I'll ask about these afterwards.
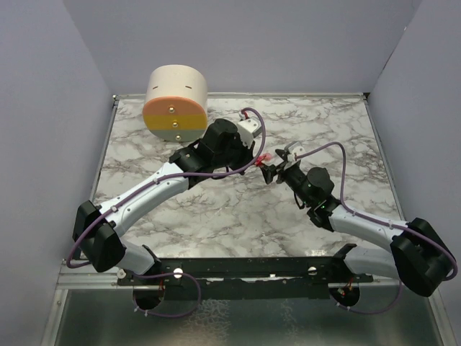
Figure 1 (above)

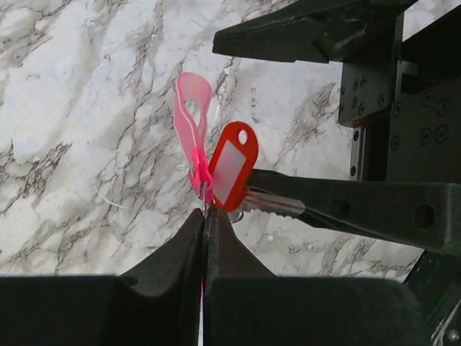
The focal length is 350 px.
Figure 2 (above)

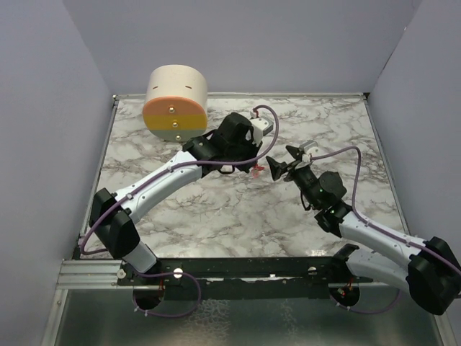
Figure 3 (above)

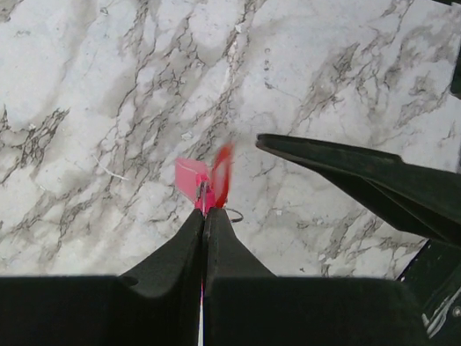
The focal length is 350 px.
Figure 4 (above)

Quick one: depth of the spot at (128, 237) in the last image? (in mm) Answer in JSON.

{"answer_mm": 340}

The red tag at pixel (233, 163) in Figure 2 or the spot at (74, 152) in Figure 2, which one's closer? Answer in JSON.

{"answer": "red tag at pixel (233, 163) in Figure 2"}

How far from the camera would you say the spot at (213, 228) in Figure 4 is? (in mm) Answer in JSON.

{"answer_mm": 116}

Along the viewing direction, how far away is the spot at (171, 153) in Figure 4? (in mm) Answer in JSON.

{"answer_mm": 345}

